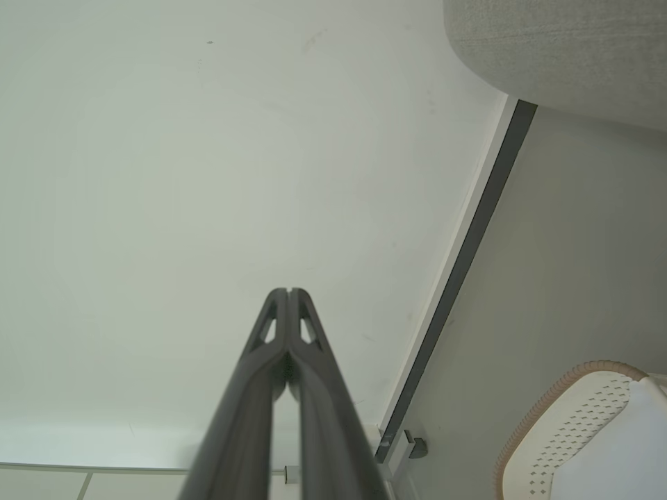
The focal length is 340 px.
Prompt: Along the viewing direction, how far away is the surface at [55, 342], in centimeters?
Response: The surface at [55, 342] sits about 74.1 cm away.

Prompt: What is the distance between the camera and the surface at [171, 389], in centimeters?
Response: It's about 88.1 cm away.

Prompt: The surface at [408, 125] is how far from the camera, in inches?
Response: About 26.3 in from the camera.

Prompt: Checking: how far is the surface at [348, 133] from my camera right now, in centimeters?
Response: The camera is 65.5 cm from the surface at [348, 133].

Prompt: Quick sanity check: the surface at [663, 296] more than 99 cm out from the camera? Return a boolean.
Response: false

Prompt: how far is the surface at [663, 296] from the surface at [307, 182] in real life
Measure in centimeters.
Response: Approximately 55.7 cm.

